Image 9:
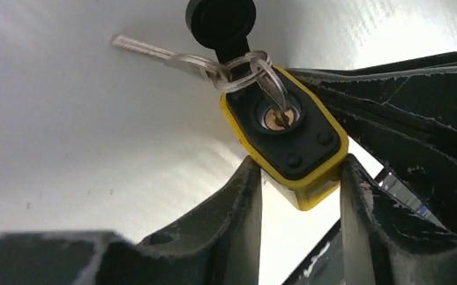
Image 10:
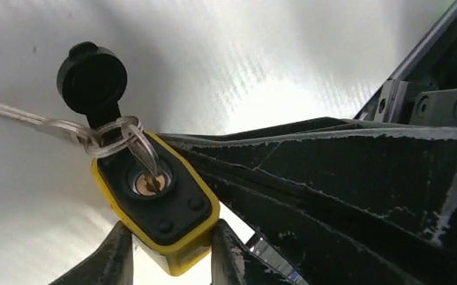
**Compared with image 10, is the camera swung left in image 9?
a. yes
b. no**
a

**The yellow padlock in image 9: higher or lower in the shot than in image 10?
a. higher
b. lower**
a

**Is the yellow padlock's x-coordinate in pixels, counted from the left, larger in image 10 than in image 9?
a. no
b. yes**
a

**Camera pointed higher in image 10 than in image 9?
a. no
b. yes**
b

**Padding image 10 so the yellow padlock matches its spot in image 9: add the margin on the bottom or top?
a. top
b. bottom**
b

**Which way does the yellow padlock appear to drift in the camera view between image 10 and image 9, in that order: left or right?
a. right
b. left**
a

